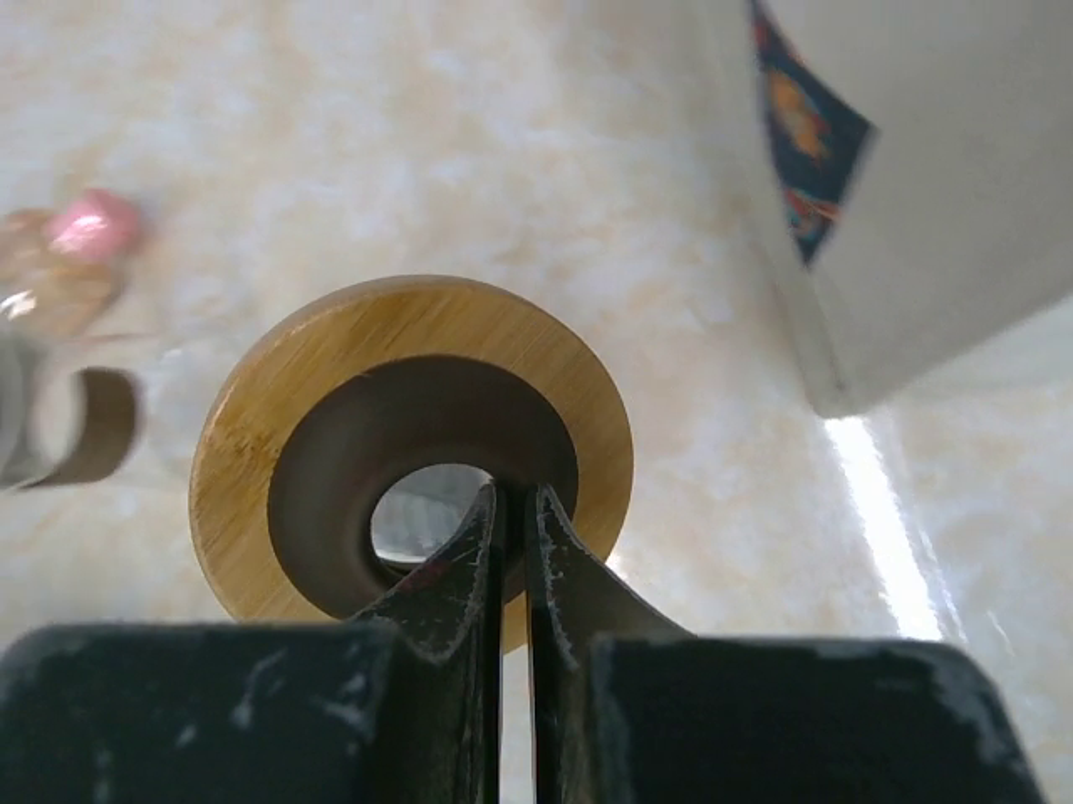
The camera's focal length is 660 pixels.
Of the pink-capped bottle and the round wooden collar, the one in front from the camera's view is the round wooden collar.
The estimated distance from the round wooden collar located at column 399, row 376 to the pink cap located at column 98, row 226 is 31.1 cm.
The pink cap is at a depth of 34.9 cm.
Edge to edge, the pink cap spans 4.4 cm.
